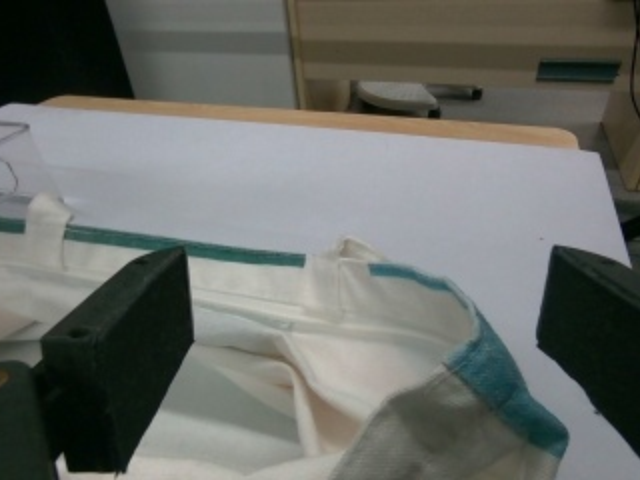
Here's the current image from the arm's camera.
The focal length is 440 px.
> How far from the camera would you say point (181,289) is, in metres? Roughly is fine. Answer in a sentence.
Point (181,289) is at a depth of 0.09 m.
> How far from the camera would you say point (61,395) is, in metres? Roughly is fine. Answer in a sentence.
Point (61,395) is at a depth of 0.07 m.
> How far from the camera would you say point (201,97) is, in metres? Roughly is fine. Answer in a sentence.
Point (201,97) is at a depth of 1.67 m.
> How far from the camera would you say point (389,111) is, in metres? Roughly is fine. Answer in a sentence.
Point (389,111) is at a depth of 1.93 m.
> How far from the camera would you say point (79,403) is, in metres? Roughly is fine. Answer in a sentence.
Point (79,403) is at a depth of 0.07 m.
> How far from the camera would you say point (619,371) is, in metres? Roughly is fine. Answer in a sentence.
Point (619,371) is at a depth of 0.07 m.
